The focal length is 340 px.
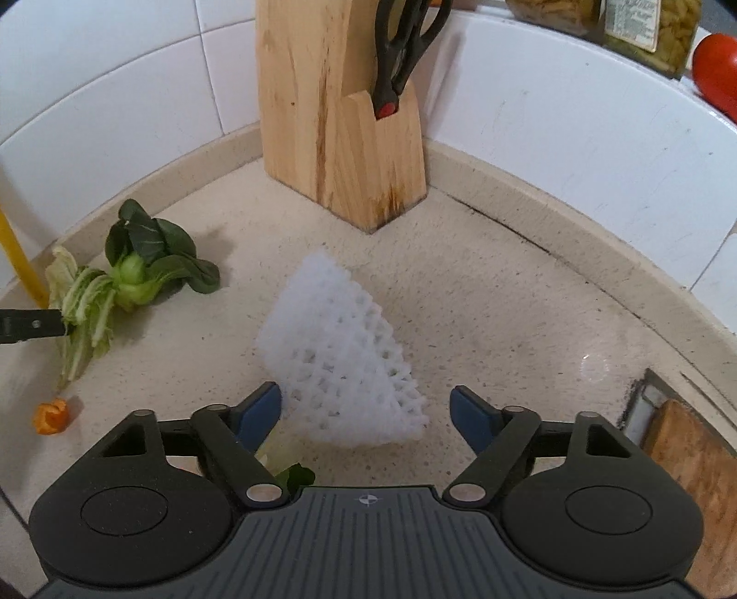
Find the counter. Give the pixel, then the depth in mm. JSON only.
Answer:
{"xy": [484, 295], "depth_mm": 227}

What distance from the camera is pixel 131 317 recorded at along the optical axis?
0.224 metres

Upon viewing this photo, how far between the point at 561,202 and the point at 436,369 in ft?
0.548

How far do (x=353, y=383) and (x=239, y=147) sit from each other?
1.060 ft

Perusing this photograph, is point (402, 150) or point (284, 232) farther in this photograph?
point (284, 232)

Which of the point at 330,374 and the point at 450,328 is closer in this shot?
the point at 330,374

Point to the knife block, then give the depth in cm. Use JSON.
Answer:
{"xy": [341, 115], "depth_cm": 20.0}

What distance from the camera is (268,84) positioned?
0.751 feet

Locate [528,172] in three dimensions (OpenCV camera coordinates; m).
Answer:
(0.127, -0.112, 0.239)

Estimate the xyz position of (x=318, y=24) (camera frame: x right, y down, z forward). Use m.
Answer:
(-0.032, -0.178, 0.156)

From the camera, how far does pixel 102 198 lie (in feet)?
0.848

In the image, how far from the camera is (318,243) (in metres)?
0.264

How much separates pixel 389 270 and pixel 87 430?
0.814ft

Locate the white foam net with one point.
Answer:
[341, 350]

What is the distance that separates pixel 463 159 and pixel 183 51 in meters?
0.295

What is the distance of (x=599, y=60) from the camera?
0.456 feet

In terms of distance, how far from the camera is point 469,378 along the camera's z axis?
191 millimetres

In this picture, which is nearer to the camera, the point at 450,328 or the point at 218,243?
the point at 450,328

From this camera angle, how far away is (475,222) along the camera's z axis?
0.276 metres

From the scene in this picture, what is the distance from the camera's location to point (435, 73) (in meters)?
0.237
